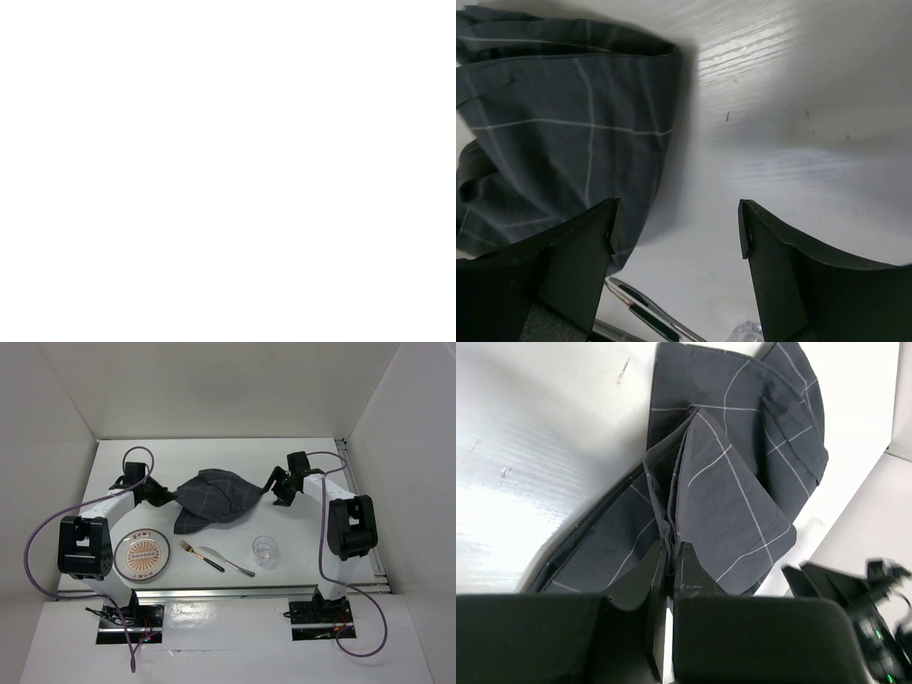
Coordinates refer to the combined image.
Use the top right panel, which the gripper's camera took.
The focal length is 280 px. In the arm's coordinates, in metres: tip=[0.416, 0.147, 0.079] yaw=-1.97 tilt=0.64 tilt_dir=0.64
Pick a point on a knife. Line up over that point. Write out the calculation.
Knife: pixel (659, 312)
Where the gripper would land: (725, 161)
Error right in the image ~ -0.082 m
Error up in the image ~ -0.260 m
Image right, in the arm's axes = (cos(yaw), sin(yaw)) = (cos(-1.97), sin(-1.97)) = (-0.389, -0.921)
Image up, in the arm's axes = (-sin(yaw), cos(yaw)) = (0.921, -0.389)
Move = error right * image right + error up * image up = -0.082 * (-0.389, -0.921) + (-0.260) * (0.921, -0.389) = (-0.208, 0.177) m
Goal = tip + move = (0.416, 0.147) + (-0.208, 0.177) = (0.208, 0.324) m
Length of the move = sqrt((-0.208)**2 + 0.177**2) = 0.273 m
Already lined up (within 0.02 m)? 0.273 >= 0.02, so no
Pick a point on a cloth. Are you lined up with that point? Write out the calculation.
Cloth: pixel (563, 129)
Where the gripper would land: (725, 161)
Error right in the image ~ -0.104 m
Error up in the image ~ 0.016 m
Image right, in the arm's axes = (cos(yaw), sin(yaw)) = (cos(-1.97), sin(-1.97)) = (-0.389, -0.921)
Image up, in the arm's axes = (-sin(yaw), cos(yaw)) = (0.921, -0.389)
Move = error right * image right + error up * image up = -0.104 * (-0.389, -0.921) + 0.016 * (0.921, -0.389) = (0.055, 0.090) m
Goal = tip + move = (0.416, 0.147) + (0.055, 0.090) = (0.471, 0.237) m
Length of the move = sqrt(0.055**2 + 0.090**2) = 0.105 m
Lined up (within 0.02 m)? 0.105 >= 0.02, so no
